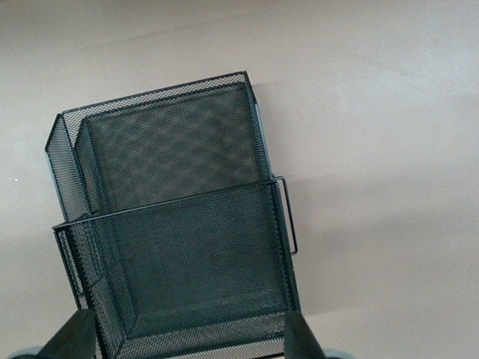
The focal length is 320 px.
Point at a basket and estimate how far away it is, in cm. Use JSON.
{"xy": [172, 238], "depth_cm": 50.0}
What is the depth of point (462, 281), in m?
0.502
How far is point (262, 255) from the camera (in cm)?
49.8
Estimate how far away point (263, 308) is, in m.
0.490
